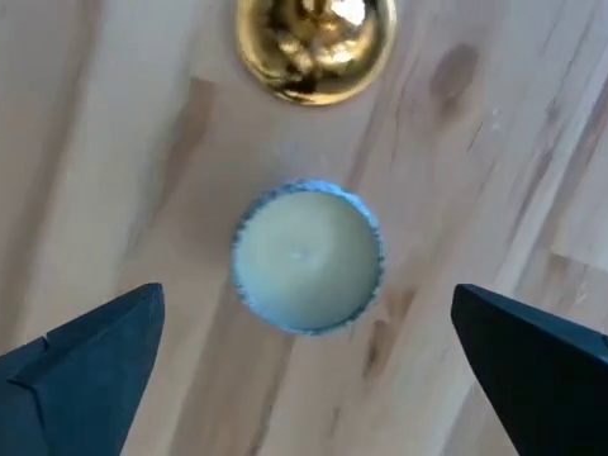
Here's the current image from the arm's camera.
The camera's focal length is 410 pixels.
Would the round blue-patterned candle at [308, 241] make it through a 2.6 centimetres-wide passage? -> No
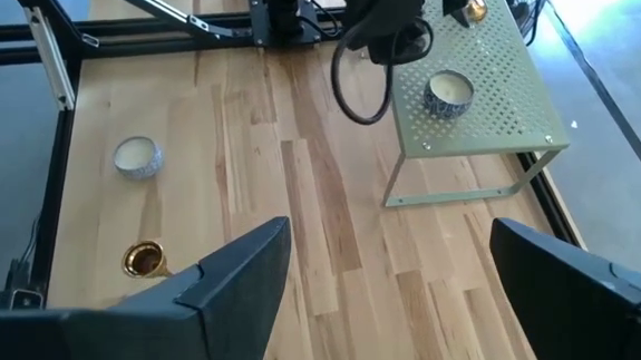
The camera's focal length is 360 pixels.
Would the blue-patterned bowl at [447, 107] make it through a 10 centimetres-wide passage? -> Yes
